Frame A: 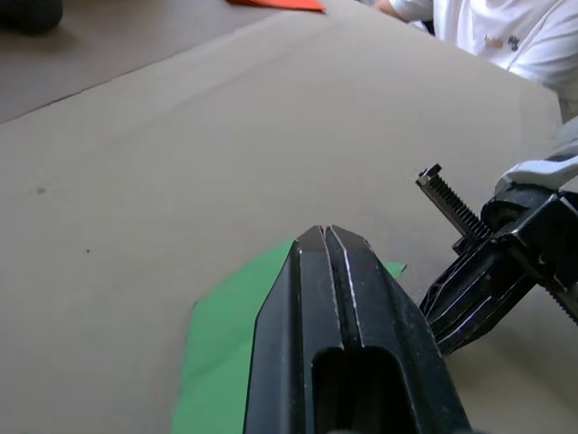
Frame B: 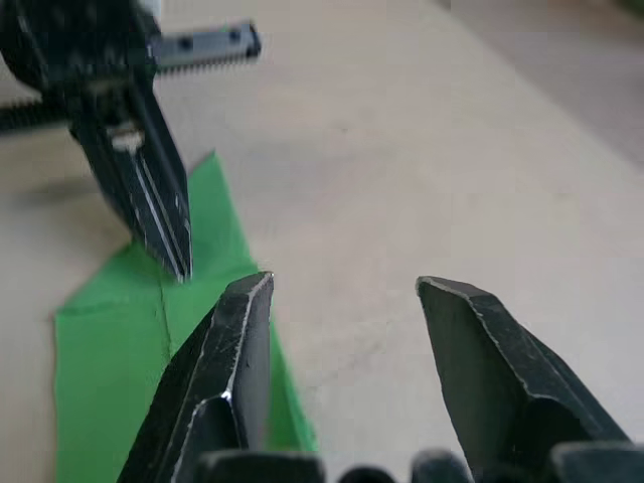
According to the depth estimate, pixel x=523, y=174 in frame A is 8in from the camera.
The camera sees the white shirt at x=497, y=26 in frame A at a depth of 31in.
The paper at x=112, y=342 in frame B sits 5in from the camera.
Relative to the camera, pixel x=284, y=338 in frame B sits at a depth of 5in.
